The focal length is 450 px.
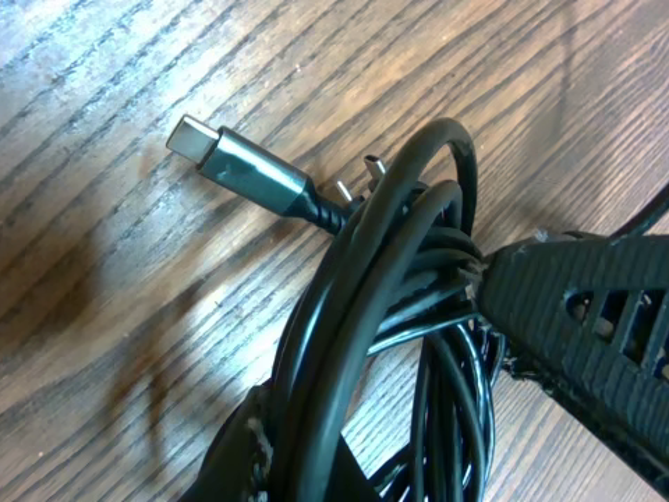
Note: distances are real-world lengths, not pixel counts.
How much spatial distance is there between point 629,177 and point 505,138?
0.087m

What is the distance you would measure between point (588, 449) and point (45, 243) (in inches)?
10.44

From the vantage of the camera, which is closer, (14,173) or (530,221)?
(14,173)

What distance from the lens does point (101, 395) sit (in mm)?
109

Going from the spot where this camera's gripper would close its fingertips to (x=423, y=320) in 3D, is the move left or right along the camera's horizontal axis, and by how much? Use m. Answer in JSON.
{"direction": "right", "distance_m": 0.030}

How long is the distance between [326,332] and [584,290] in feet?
0.167

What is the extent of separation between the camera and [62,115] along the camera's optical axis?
9.4cm

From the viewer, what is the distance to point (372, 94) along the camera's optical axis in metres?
0.136

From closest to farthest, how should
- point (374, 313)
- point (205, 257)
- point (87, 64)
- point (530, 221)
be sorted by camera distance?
point (374, 313) < point (87, 64) < point (205, 257) < point (530, 221)

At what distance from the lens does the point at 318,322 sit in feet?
0.246

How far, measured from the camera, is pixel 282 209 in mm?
113

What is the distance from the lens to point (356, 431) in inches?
6.18

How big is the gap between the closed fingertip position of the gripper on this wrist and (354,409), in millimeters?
65

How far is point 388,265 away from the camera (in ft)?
0.256

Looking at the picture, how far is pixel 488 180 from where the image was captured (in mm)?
169

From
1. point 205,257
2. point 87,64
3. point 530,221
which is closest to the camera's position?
point 87,64

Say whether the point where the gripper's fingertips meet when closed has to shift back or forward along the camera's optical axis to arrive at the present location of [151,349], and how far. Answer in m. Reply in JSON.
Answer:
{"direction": "forward", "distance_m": 0.019}

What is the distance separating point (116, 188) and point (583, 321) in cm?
10.2

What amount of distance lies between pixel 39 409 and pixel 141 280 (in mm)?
39

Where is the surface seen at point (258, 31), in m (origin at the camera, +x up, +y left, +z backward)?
(0.056, 0.020, -0.114)

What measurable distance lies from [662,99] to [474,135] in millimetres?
120

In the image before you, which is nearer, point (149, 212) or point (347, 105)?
point (149, 212)

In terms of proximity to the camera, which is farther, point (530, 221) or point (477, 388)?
point (530, 221)

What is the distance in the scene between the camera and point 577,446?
0.237 metres

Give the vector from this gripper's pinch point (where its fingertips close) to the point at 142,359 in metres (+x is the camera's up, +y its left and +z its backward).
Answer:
(0.006, 0.040, -0.019)

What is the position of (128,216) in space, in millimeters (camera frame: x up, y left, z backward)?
(8, 50, -106)

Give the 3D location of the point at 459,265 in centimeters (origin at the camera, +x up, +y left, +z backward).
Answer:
(-0.3, -2.9, -11.0)
